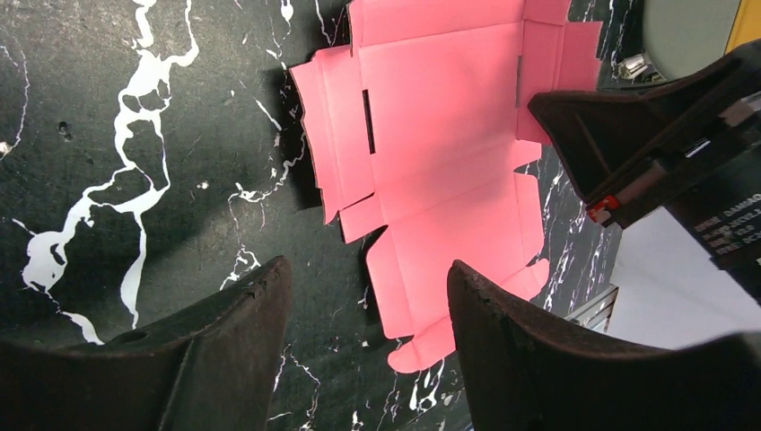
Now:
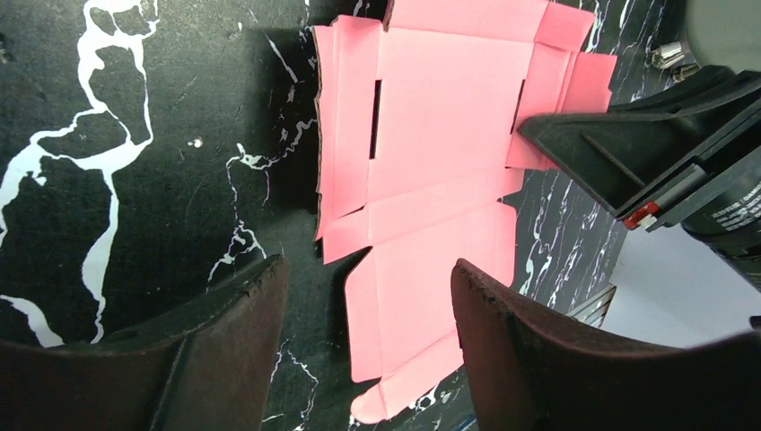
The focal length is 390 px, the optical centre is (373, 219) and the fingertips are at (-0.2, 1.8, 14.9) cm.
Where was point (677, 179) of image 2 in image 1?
[637, 171]
